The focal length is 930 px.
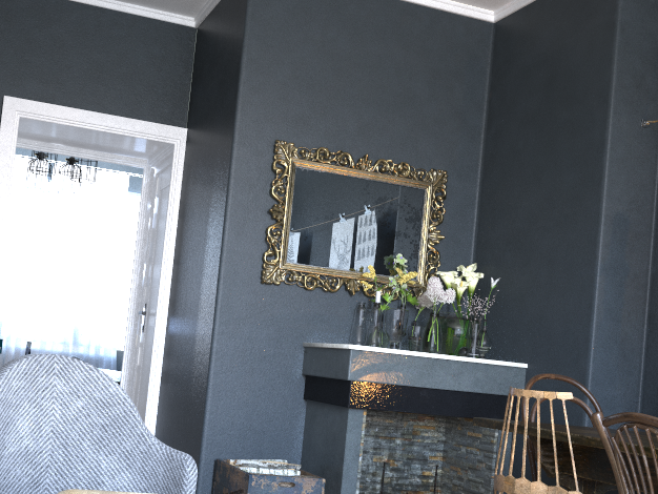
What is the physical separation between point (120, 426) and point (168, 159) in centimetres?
399

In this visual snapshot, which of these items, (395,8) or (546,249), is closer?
(546,249)

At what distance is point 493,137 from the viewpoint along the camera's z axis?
544 cm

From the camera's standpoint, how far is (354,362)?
14.6ft

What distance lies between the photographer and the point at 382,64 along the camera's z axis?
17.4ft

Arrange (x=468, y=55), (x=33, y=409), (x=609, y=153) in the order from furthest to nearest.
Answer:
(x=468, y=55)
(x=609, y=153)
(x=33, y=409)

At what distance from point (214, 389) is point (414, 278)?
51.2 inches

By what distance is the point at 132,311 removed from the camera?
6689 millimetres

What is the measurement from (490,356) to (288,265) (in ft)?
3.99

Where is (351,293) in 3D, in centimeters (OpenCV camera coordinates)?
(12, 26, 507)

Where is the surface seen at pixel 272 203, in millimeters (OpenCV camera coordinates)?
(-301, -231, 4990)

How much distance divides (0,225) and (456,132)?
2739 millimetres

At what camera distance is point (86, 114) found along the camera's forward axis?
573 cm

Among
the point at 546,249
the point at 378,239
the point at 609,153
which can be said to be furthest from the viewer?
the point at 378,239

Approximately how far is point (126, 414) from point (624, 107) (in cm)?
297

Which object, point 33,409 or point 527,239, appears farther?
point 527,239

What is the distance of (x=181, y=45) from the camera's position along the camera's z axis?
6044 millimetres

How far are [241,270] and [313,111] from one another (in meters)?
0.96

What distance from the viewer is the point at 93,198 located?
33.6ft

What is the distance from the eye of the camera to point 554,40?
5.02m

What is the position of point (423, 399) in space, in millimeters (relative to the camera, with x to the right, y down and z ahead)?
(462, 754, 4588)

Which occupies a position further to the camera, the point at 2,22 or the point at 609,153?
the point at 2,22

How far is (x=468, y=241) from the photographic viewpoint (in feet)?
17.8
